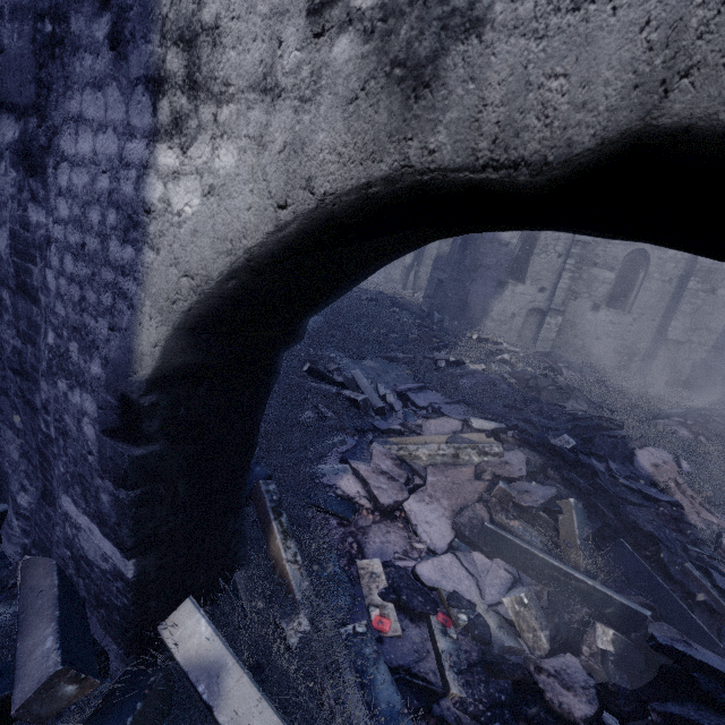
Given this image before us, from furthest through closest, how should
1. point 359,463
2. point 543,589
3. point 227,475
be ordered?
1. point 359,463
2. point 543,589
3. point 227,475

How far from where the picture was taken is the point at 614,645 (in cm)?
279

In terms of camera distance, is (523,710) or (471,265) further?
(471,265)

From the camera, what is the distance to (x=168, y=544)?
1.92 meters

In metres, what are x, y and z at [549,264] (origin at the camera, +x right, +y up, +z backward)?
(8.61, 4.50, -16.66)

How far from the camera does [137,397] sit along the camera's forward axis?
1.51 metres

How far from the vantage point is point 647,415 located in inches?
378

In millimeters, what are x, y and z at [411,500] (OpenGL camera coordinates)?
(569, -1588, -4184)

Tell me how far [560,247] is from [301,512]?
17.3 metres

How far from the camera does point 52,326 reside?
70.5 inches

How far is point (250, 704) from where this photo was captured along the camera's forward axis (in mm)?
1861

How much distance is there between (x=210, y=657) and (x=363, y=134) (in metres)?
2.57

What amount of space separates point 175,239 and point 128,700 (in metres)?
2.11

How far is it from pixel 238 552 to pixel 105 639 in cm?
80

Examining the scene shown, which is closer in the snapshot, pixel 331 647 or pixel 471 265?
pixel 331 647

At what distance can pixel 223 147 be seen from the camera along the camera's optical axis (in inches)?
41.9

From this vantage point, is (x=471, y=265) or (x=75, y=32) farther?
(x=471, y=265)

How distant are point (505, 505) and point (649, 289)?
1604 cm

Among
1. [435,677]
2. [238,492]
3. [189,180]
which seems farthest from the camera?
[435,677]

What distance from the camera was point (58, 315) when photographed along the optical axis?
1.73 m

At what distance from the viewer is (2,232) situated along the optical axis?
1897 mm

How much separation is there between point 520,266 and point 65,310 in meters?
18.7

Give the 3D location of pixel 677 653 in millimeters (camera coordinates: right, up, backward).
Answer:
(2172, -2001, -2496)
